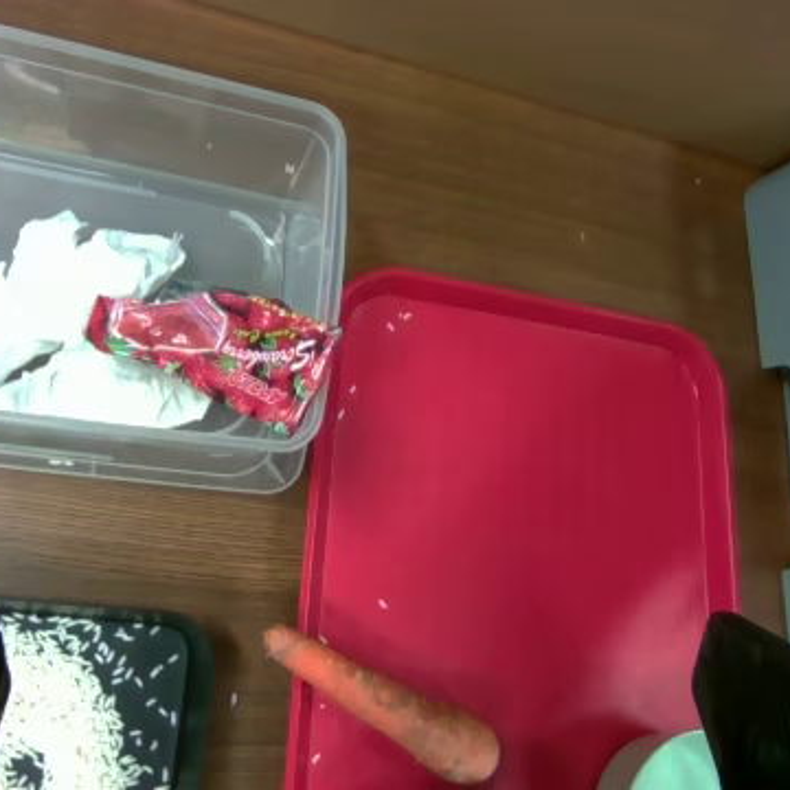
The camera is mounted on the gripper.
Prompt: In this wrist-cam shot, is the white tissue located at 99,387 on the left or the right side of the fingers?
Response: Left.

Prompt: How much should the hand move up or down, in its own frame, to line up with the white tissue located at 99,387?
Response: 9.2 cm down.

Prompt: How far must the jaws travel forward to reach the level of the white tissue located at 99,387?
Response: Approx. 27.6 cm.

